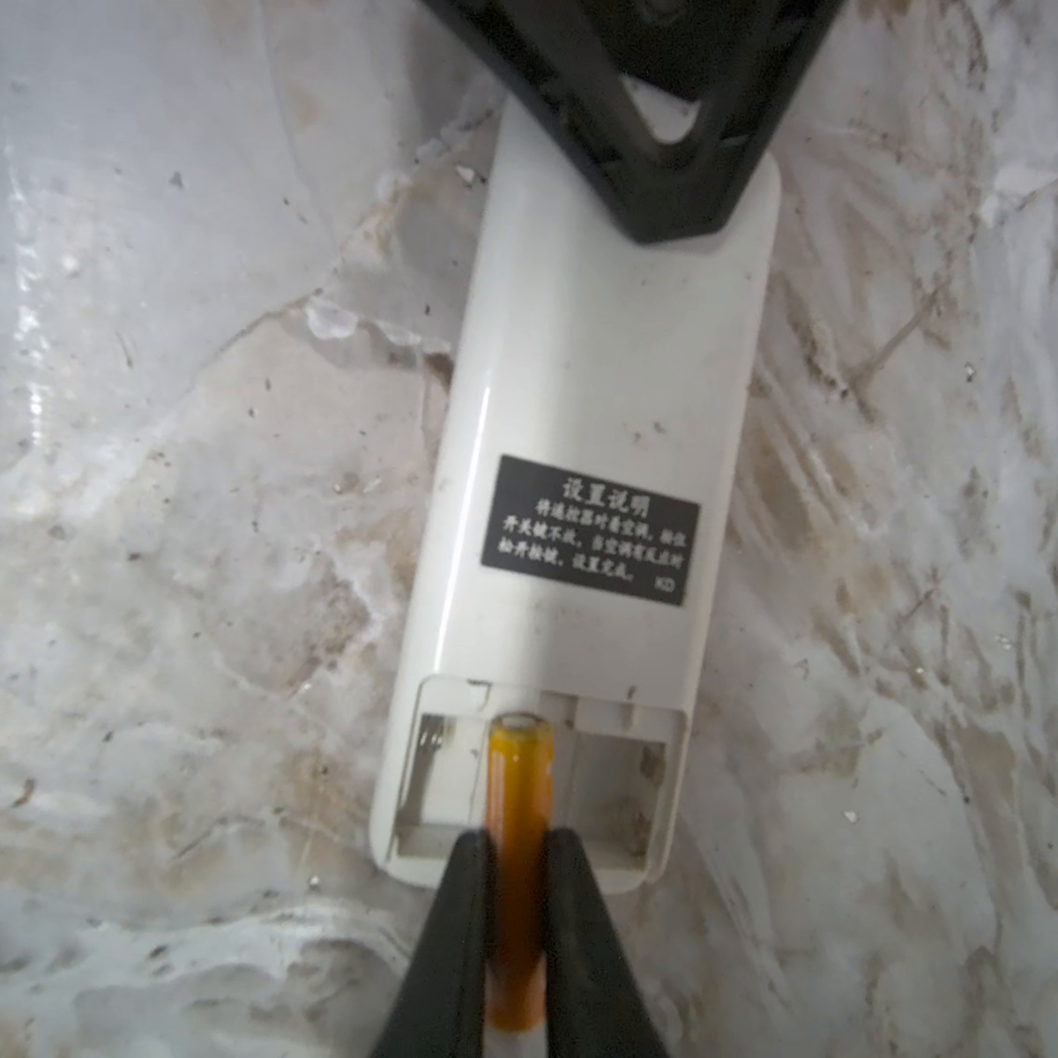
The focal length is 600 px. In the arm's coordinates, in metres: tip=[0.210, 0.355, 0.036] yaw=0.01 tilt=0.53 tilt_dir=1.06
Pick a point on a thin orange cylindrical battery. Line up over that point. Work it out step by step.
Thin orange cylindrical battery: pixel (521, 736)
Going straight down, the gripper lands at: (509, 863)
Offset right in the picture ≈ 0.001 m
Offset up in the picture ≈ 0.020 m
Picture right, in the arm's axes = (cos(yaw), sin(yaw)) = (cos(0.01), sin(0.01)) = (1.000, 0.010)
Picture up, in the arm's axes = (-sin(yaw), cos(yaw)) = (-0.010, 1.000)
Move = offset right × picture right + offset up × picture up = 0.001 × (1.000, 0.010) + 0.020 × (-0.010, 1.000) = (0.001, 0.020) m
Target = tip + move = (0.210, 0.355) + (0.001, 0.020) = (0.211, 0.375) m
Distance to move = √(0.001² + 0.020²) = 0.02002 m
Lined up to begin with (within 0.02 m)? 0.02002 ≥ 0.02, so no
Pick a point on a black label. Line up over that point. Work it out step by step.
Black label: pixel (585, 531)
Going straight down, the gripper lands at: (509, 863)
Offset right in the picture ≈ 0.013 m
Offset up in the picture ≈ 0.049 m
Picture right, in the arm's axes = (cos(yaw), sin(yaw)) = (cos(0.01), sin(0.01)) = (1.000, 0.010)
Picture up, in the arm's axes = (-sin(yaw), cos(yaw)) = (-0.010, 1.000)
Move = offset right × picture right + offset up × picture up = 0.013 × (1.000, 0.010) + 0.049 × (-0.010, 1.000) = (0.013, 0.049) m
Target = tip + move = (0.210, 0.355) + (0.013, 0.049) = (0.223, 0.404) m
Distance to move = √(0.013² + 0.049²) = 0.051 m
Lined up to begin with (within 0.02 m)? 0.051 ≥ 0.02, so no
